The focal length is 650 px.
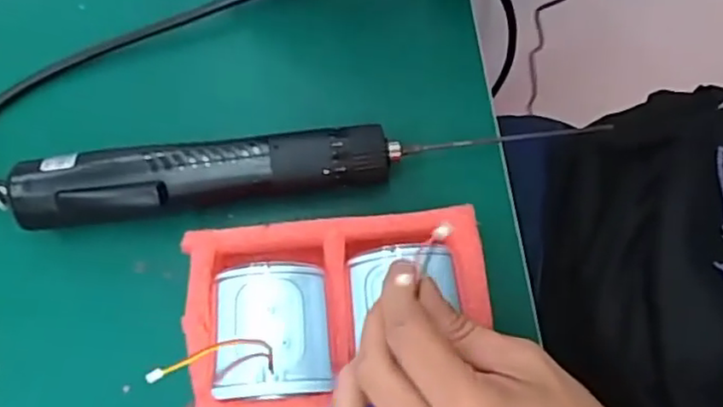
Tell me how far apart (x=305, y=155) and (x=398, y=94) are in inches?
3.57

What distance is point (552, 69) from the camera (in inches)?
30.18

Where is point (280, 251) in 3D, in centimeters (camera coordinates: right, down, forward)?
(-4.1, 2.4, 33.1)

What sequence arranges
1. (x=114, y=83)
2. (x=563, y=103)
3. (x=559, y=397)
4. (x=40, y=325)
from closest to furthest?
(x=559, y=397), (x=40, y=325), (x=114, y=83), (x=563, y=103)

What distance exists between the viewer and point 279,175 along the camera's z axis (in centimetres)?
34.2

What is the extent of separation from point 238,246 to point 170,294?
5.8cm

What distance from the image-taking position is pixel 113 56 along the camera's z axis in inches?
15.05

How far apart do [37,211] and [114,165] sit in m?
0.05

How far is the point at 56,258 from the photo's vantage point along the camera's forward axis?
1.153 feet

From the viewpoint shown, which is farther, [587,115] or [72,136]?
[587,115]

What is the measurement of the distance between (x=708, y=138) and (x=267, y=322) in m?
0.27

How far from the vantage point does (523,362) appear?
0.25 m

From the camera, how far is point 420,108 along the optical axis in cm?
39.9

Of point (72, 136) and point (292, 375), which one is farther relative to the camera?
point (72, 136)

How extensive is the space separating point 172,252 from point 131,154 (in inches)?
2.24

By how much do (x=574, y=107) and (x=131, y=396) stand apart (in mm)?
631

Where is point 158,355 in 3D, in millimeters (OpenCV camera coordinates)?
(-109, 82, 348)

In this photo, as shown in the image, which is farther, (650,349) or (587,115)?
(587,115)

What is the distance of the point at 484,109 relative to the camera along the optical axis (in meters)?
0.40

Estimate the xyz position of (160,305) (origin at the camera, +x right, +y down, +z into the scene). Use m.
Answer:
(-0.109, 0.056, 0.352)

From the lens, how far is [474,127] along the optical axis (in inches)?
15.48

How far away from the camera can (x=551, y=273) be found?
47.3 cm

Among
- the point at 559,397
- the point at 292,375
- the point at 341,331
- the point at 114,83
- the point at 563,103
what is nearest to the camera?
the point at 559,397
